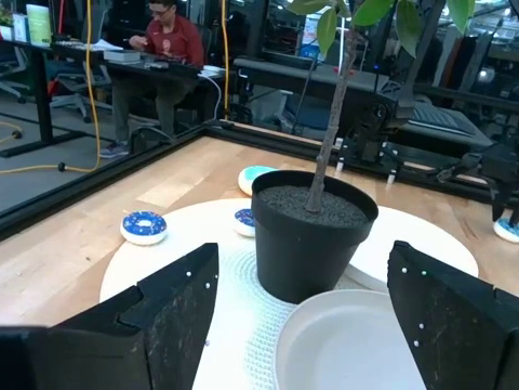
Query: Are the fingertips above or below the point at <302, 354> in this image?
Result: Above.
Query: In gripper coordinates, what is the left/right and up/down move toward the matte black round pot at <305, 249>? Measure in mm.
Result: 17 right, 88 down
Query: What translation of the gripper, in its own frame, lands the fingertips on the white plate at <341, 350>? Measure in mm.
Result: 46 right, 164 down, 136 forward
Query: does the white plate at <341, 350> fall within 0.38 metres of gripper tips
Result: Yes.
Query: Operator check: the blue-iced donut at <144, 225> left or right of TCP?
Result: left
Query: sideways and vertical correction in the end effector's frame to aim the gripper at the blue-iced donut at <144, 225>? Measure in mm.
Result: 154 left, 105 down
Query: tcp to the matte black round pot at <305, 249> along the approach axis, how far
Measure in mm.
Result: 171
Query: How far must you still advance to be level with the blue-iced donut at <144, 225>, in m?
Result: 0.257
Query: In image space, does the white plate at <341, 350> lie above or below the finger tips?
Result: Below.
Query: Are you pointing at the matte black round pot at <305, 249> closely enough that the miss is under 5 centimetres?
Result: No.
